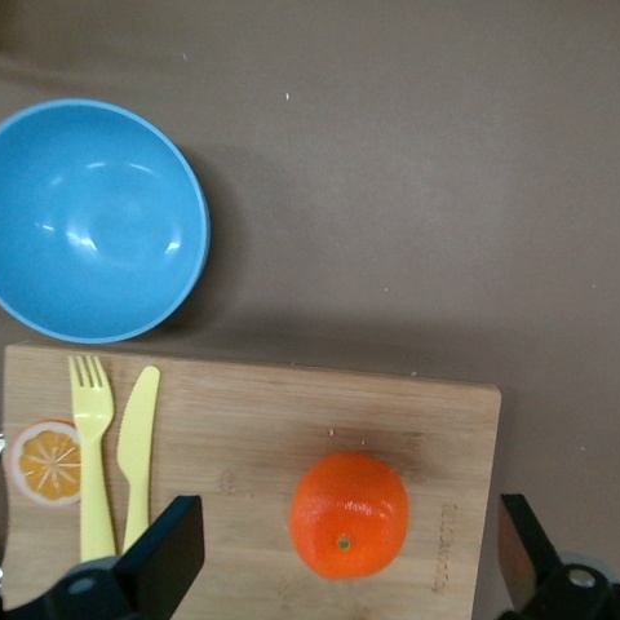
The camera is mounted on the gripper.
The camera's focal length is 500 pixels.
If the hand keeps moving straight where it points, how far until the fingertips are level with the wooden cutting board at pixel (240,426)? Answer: 17.0 cm.
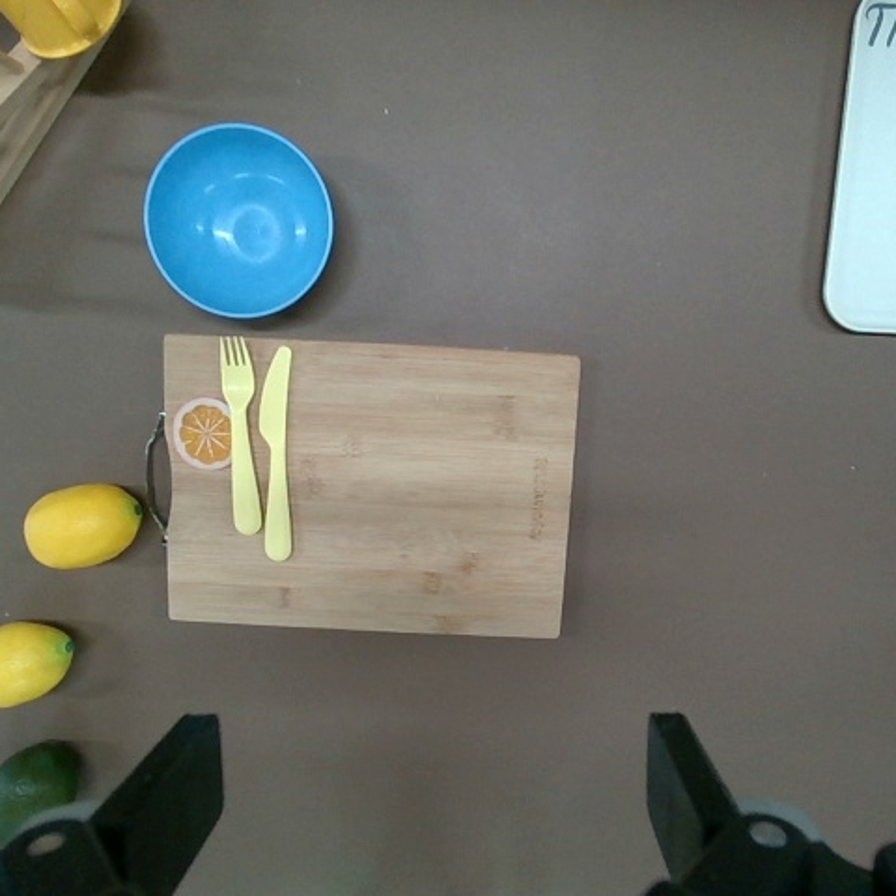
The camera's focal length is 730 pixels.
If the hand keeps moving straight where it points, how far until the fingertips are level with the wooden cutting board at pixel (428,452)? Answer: 42.6 cm.
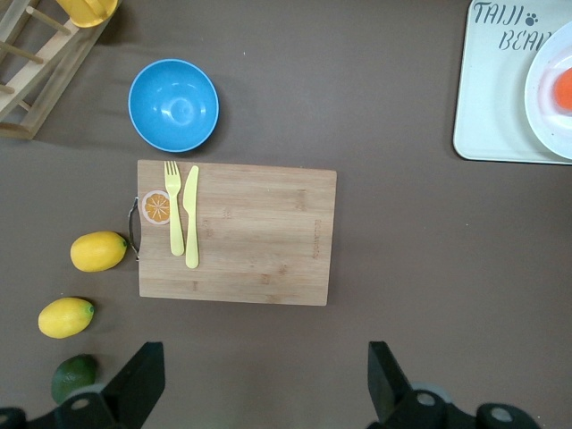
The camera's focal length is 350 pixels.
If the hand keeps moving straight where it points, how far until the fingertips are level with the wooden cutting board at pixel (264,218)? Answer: 42.7 cm.
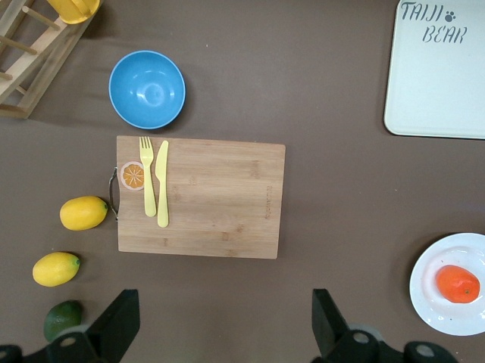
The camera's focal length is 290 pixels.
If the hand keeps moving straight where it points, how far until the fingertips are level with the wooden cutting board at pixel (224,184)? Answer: 42.7 cm.
